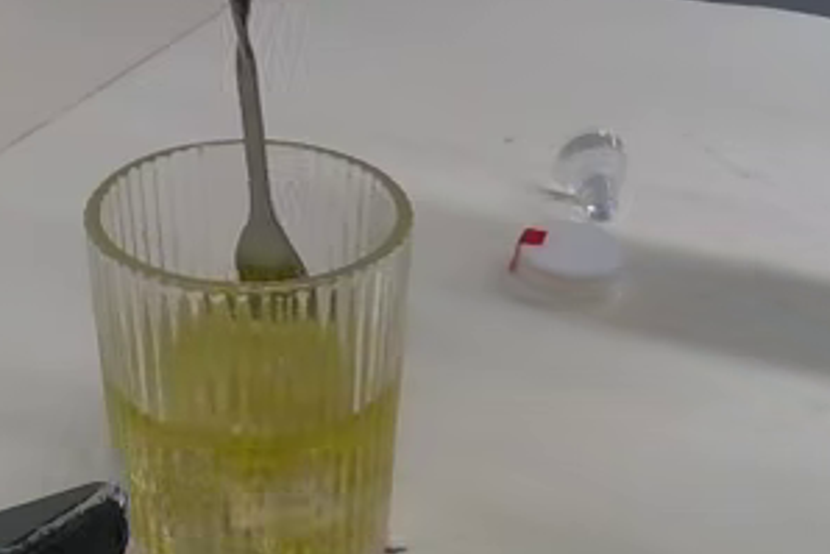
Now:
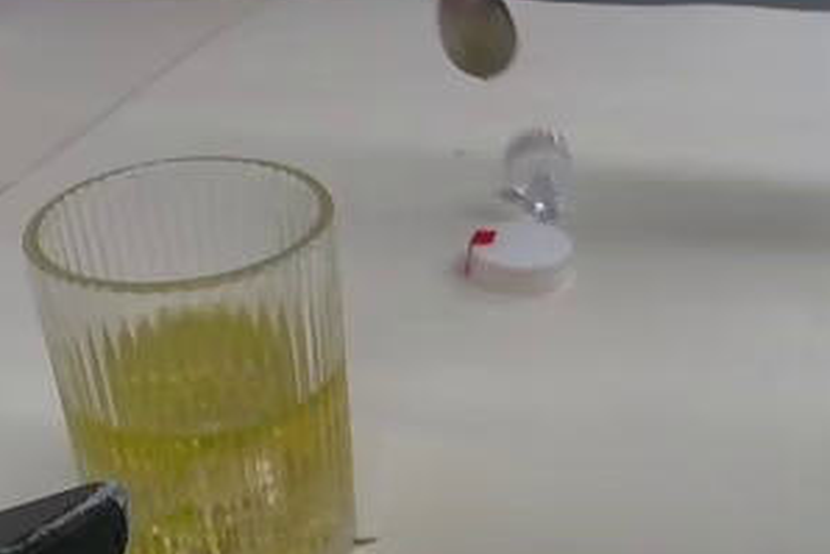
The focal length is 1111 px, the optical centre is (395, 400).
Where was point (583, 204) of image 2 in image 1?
[636, 211]
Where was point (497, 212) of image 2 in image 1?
[547, 211]
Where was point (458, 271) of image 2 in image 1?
[503, 270]
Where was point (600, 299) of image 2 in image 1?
[646, 315]
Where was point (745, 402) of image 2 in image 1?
[788, 442]
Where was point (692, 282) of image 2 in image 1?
[740, 307]
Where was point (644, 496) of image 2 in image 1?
[682, 534]
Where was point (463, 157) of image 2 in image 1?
[514, 145]
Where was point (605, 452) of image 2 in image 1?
[645, 481]
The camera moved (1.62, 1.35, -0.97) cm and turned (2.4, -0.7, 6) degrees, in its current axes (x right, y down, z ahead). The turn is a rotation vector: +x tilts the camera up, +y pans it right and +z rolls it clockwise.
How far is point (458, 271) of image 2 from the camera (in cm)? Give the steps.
Same point in image 1: (503, 270)
Lens distortion: small
With the camera's turn undone = (503, 270) rotated by (-2.4, 0.7, -6) degrees = (504, 306)
Disparity in x = 504 - 458 = 46 px
Pixels from centre = 504 - 395 = 109 px
Depth = (focal length · move right - pixels from centre · move ahead) / disparity = (1111 · 1.62 - 109 · (-0.97)) / 46 = (1799.82 - (-105.73)) / 46 = 1905.55 / 46 = 41.4 cm
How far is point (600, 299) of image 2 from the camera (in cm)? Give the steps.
Same point in image 1: (646, 315)
Lens distortion: small
With the camera's turn undone = (646, 315) rotated by (-2.4, 0.7, -6) degrees = (652, 335)
Disparity in x = 652 - 600 = 52 px
Pixels from centre = 652 - 395 = 257 px
Depth = (focal length · move right - pixels from centre · move ahead) / disparity = (1111 · 1.62 - 257 · (-0.97)) / 52 = (1799.82 - (-249.29)) / 52 = 2049.11 / 52 = 39.4 cm
